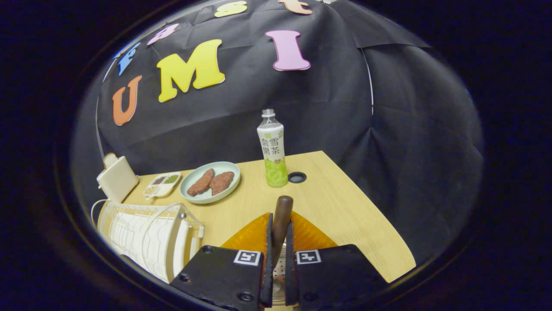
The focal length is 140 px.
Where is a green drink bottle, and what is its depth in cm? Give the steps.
Location: (272, 150)
Edges: (261, 149), (284, 147)
Span in pixels = sqrt((284 - 261)^2 + (149 - 147)^2) = 23 px
Physical span: about 4.6 cm
Depth = focal length * physical span / span in pixels = 140 * 4.6 / 23 = 28.0 cm
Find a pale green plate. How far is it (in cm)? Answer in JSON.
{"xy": [189, 190], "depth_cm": 32.3}
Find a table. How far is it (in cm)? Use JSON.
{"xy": [345, 207], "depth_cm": 25.1}
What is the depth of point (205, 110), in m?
0.451
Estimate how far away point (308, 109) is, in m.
0.524
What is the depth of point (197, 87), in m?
0.400
